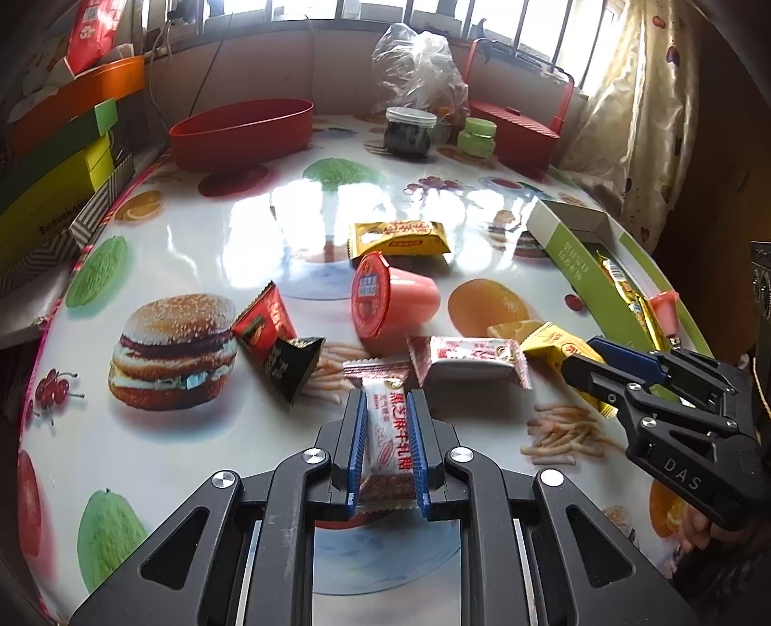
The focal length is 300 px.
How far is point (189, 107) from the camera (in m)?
0.374
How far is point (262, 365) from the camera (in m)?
0.152
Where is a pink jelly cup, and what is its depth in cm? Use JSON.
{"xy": [389, 298], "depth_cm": 14.4}
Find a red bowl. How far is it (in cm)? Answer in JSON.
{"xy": [239, 136], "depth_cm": 25.9}
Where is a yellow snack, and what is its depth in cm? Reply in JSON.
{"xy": [416, 238], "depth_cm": 20.6}
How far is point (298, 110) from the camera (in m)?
0.369
